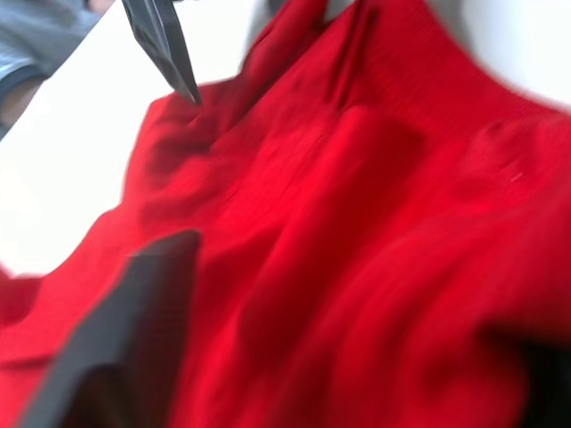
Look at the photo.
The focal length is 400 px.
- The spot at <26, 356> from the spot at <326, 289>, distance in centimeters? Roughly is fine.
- The spot at <26, 356> and the spot at <326, 289> are 15 cm apart.
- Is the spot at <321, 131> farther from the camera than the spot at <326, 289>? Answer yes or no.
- Yes
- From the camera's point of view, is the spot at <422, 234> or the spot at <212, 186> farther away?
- In this photo, of the spot at <212, 186> and the spot at <422, 234>, the more distant one is the spot at <212, 186>.
